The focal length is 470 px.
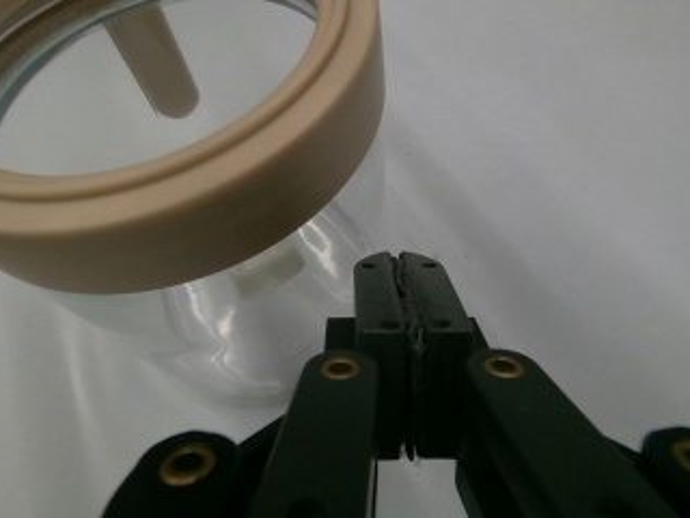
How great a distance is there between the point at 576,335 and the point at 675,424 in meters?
0.033

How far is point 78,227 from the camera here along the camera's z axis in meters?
0.065

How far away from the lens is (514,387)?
0.064 metres

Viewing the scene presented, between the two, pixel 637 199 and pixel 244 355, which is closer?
pixel 244 355

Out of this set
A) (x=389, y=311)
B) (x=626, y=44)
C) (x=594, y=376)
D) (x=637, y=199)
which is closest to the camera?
(x=389, y=311)

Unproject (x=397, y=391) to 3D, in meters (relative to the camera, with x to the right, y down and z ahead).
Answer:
(0.009, 0.022, 0.076)

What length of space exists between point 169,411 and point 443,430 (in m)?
0.093

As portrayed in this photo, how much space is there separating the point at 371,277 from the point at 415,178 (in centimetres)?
8.5

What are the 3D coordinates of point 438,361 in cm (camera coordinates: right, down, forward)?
(1.5, 1.6, 7.4)

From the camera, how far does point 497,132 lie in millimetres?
177

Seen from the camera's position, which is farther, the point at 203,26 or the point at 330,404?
the point at 203,26

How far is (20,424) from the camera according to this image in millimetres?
140

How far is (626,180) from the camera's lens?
0.162 metres

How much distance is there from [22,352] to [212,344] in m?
0.067

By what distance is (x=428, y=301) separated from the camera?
8.4 cm

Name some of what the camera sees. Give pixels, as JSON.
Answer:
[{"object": "beige ring", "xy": [167, 195]}, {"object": "glass wall", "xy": [255, 314]}]

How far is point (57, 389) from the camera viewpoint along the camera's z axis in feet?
0.473

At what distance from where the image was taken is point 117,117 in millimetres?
201
